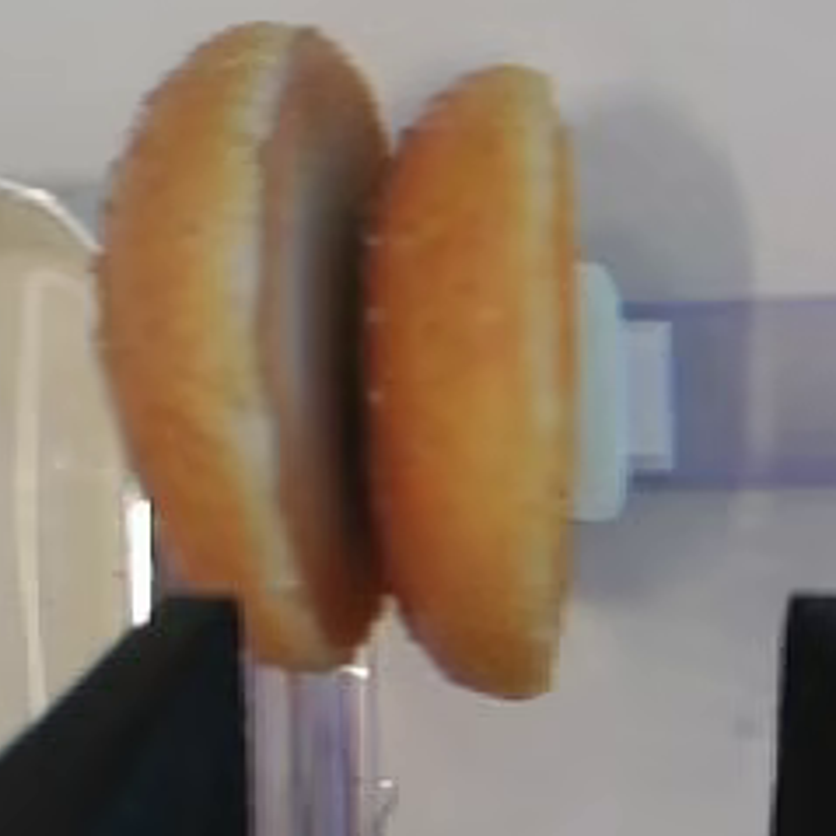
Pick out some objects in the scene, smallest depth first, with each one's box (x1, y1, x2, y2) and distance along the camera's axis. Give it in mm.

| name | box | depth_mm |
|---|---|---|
| orange bread bun | [98, 24, 385, 672] | 210 |
| orange bread bun | [364, 66, 577, 700] | 216 |

